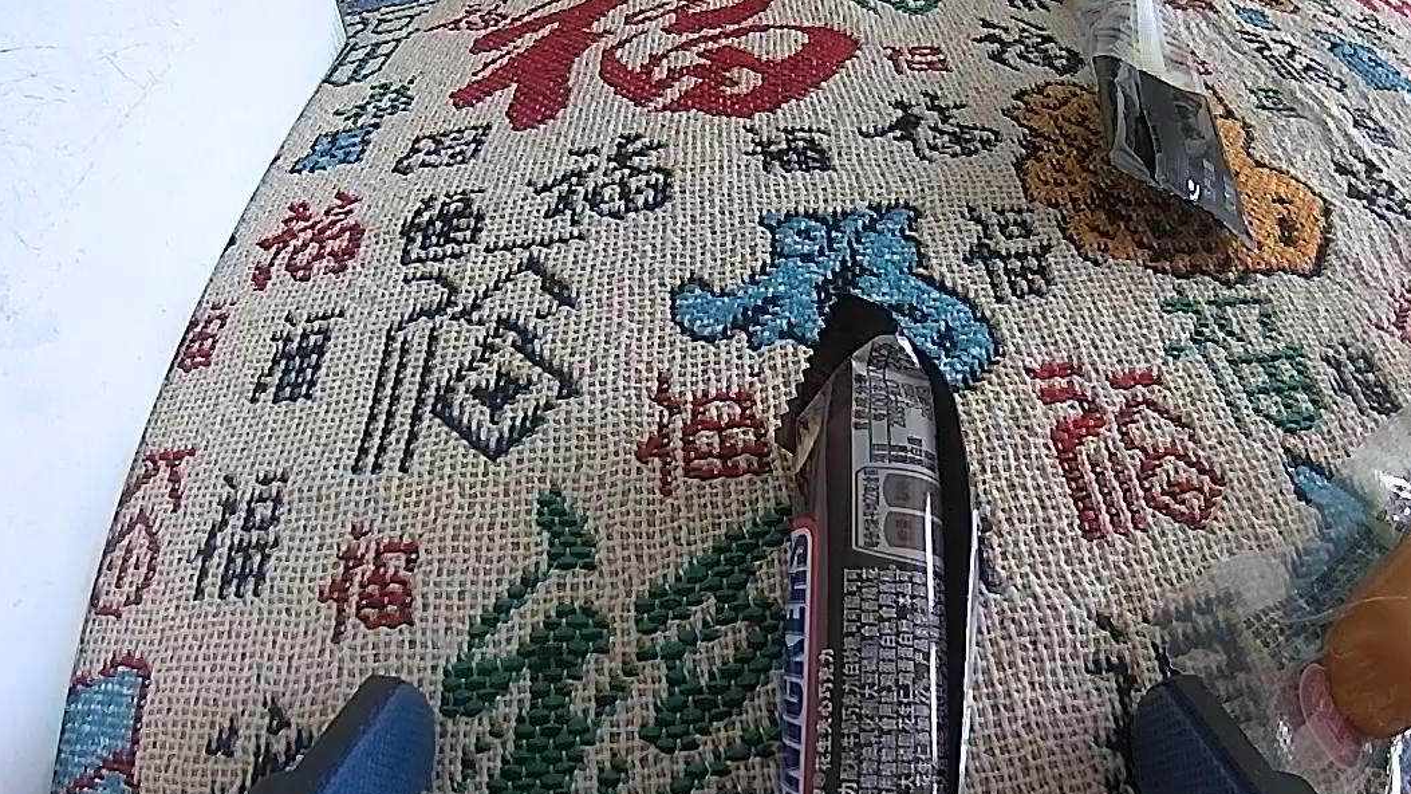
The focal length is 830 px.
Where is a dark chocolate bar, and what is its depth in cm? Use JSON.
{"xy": [882, 680], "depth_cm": 9.3}
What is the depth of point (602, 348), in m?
0.15
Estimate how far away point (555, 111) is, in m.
0.20
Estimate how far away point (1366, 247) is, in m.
0.17
